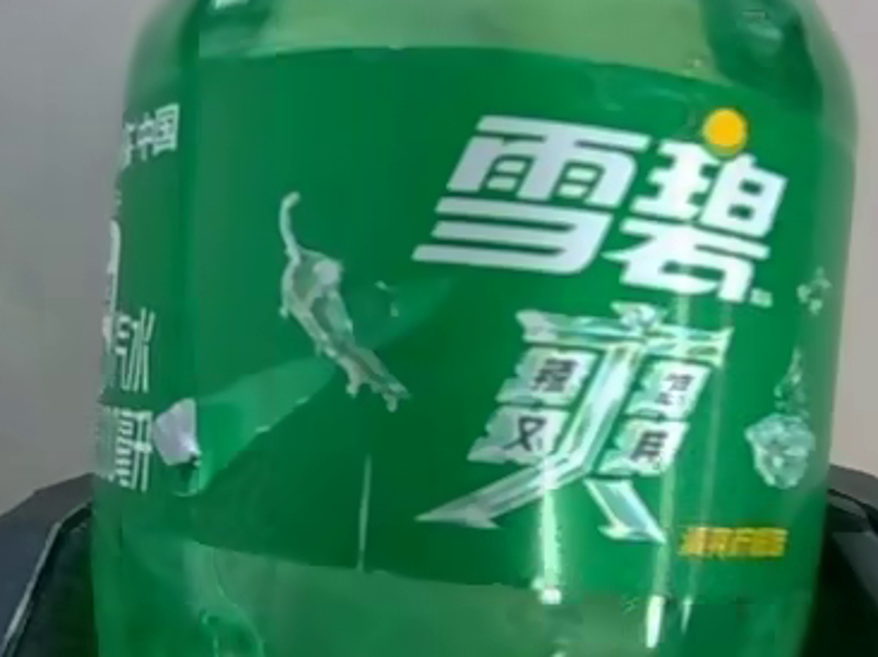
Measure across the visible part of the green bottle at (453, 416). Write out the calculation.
Physical span ≈ 5.4 cm
Endpoints: (102, 393), (829, 441)
Span in pixels = √((829 − 102)² + (441 − 393)²) = 729 px
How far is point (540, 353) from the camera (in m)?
0.06
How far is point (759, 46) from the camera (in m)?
0.07
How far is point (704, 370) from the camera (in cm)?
6.3
